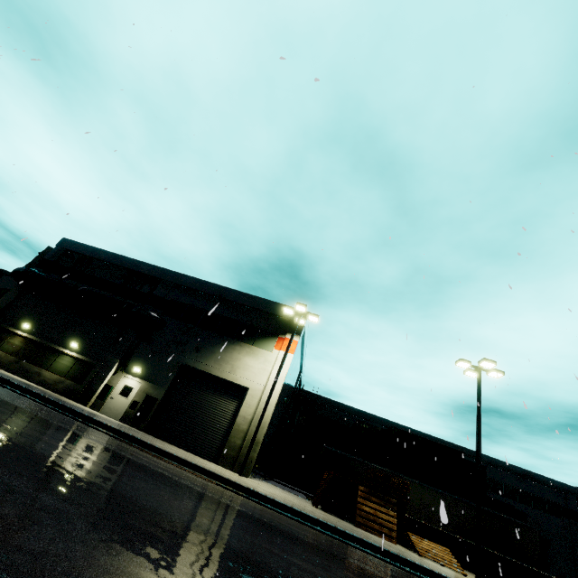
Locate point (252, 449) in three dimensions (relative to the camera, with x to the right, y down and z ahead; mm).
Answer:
(-2100, 9204, 16594)

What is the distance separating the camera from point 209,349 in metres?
20.1

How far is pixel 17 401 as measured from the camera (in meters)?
9.93

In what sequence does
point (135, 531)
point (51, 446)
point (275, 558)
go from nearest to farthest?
1. point (135, 531)
2. point (275, 558)
3. point (51, 446)

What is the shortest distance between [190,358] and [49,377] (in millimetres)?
9283

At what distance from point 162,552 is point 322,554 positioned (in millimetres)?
4976

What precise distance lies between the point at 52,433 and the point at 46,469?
11.7ft

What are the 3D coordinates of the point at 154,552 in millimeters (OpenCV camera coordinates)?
(-1442, 2831, 3107)

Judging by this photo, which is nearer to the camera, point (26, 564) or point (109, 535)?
point (26, 564)

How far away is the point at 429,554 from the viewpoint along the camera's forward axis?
41.4ft

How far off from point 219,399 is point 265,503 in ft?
30.1

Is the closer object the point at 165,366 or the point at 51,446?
the point at 51,446

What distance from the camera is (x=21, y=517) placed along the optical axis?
2674 mm

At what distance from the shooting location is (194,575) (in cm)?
296

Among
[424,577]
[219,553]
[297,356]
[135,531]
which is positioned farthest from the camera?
[297,356]

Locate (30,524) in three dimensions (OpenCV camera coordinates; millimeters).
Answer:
(-2343, 2131, 2617)

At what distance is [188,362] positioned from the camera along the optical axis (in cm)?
1967

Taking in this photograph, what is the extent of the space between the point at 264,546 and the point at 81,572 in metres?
3.84

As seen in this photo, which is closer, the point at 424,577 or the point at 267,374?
the point at 424,577

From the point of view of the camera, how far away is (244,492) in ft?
34.1

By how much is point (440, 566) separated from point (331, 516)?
15.4 feet

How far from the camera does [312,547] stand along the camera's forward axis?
6691 mm

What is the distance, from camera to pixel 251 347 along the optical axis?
20.2m
